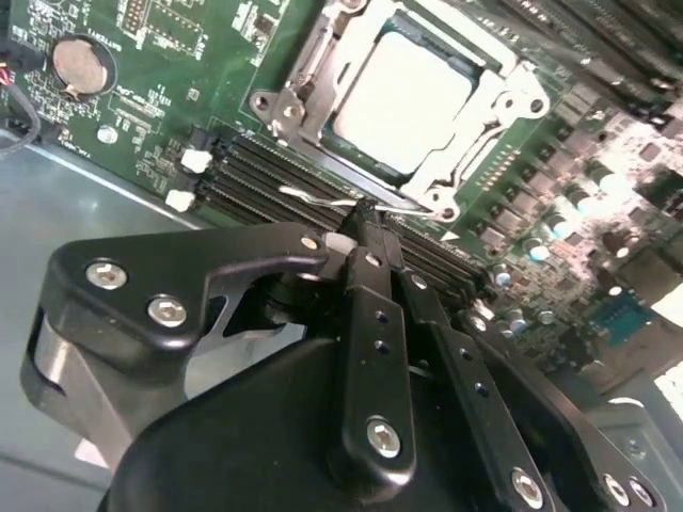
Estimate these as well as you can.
Estimate how far from the lens the silvery cpu cover at x=301, y=74 is. Report lengths in inches. Just the number.
6.3
ok so pixel x=227, y=429 and the coin battery at x=84, y=63, which one is further away from the camera in this shot
coin battery at x=84, y=63
Which object, pixel x=102, y=197 or pixel x=404, y=413, has more distance to the camera?
pixel x=102, y=197
Guess how far pixel x=259, y=105 is from the lens. Report lengths in inches. Just the number.
6.8
